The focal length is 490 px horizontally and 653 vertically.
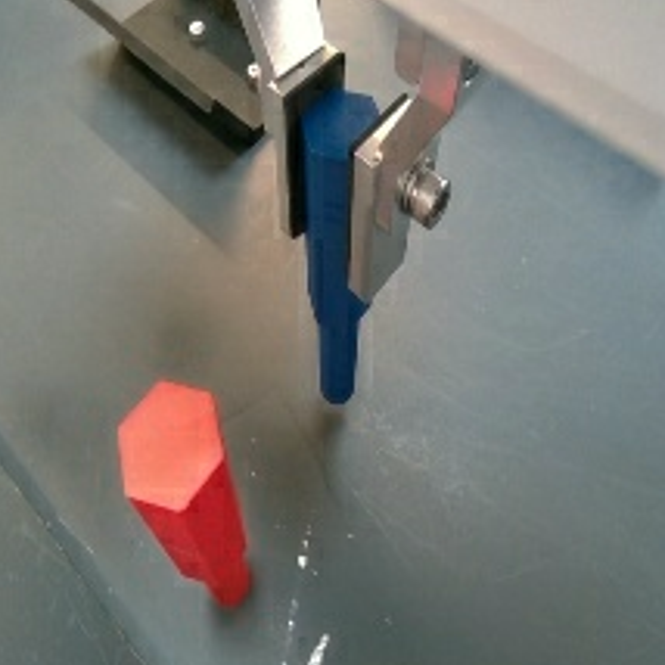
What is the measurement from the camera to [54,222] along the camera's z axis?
248mm

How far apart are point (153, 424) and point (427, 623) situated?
0.127 metres

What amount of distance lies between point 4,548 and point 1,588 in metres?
0.011

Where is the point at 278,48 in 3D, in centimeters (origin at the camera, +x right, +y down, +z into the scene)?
(-1.4, -5.6, 12.6)

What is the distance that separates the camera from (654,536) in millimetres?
199

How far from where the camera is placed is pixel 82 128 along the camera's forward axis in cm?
27.8

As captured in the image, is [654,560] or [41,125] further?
[41,125]

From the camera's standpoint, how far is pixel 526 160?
0.287m

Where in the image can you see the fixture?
[175, 54]

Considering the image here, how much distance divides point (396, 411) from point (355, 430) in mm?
19

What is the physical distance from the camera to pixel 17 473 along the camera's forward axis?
0.193 meters

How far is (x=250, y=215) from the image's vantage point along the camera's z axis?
0.257m

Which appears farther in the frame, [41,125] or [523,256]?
[41,125]

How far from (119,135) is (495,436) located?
0.238 metres

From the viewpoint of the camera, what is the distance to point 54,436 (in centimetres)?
20.1

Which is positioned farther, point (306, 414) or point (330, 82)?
point (306, 414)

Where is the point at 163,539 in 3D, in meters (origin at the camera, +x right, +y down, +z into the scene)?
(-0.040, 0.036, 0.111)

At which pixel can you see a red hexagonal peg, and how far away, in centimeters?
(181, 486), 9.5 centimeters

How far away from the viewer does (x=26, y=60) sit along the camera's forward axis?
30.1 centimetres
